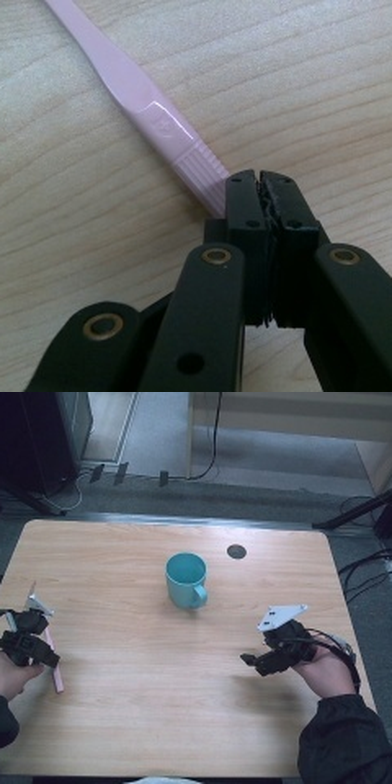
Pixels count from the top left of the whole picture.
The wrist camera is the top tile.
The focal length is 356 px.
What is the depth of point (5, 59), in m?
0.098
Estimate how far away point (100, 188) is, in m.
0.108
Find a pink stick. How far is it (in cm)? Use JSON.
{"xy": [146, 110], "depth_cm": 10.4}
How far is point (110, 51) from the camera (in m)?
0.102
